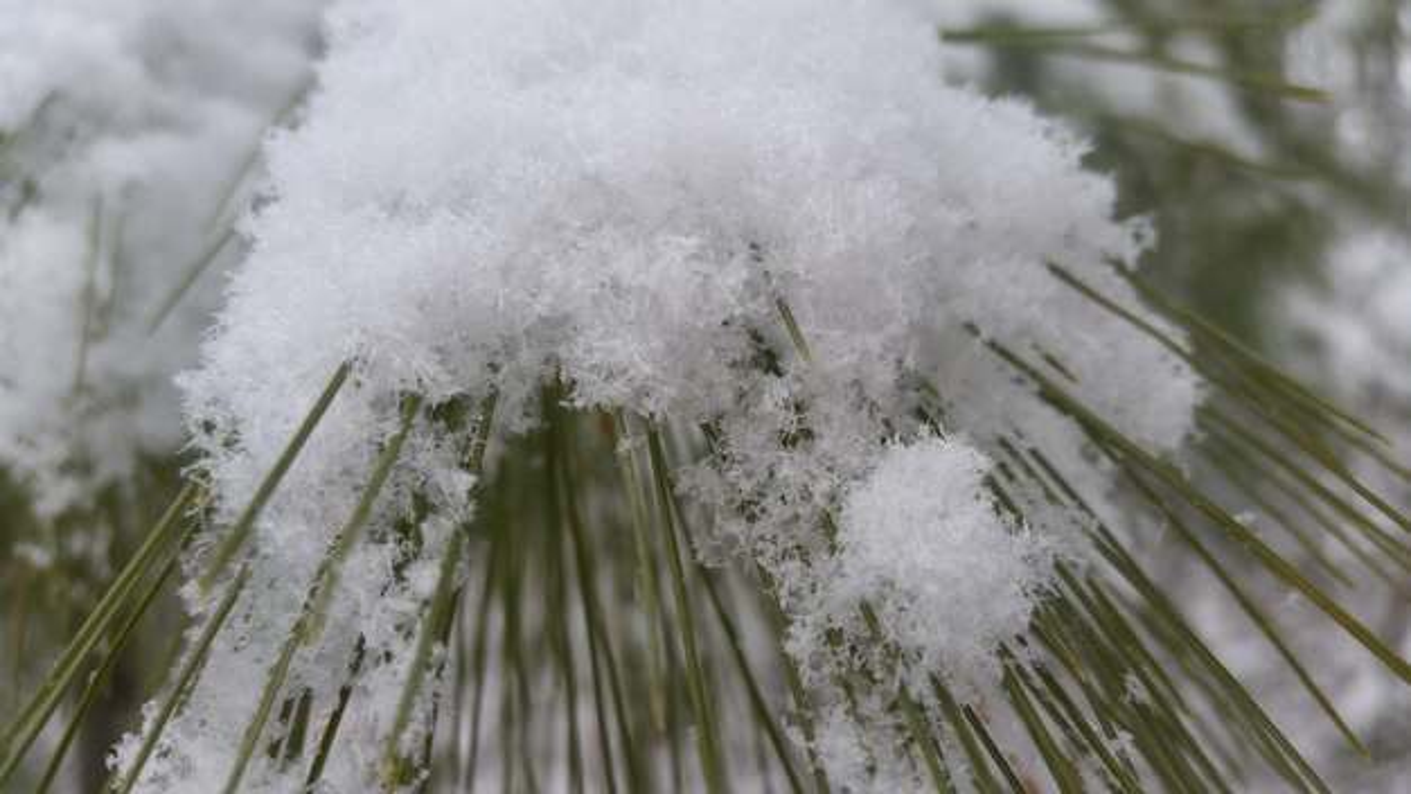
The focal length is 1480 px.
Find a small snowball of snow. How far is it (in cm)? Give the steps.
Location: (941, 558)
Opposite edges: (886, 450), (992, 666)
Size in the image = sqrt((992 - 886)^2 + (666 - 450)^2) = 241 px
True size ≈ 2.4 cm
Depth = focal length * true size / size in the image = 1480 * 2.4 / 241 = 14.7 cm
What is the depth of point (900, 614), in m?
0.147
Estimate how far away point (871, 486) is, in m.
0.150
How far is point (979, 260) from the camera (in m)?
0.180
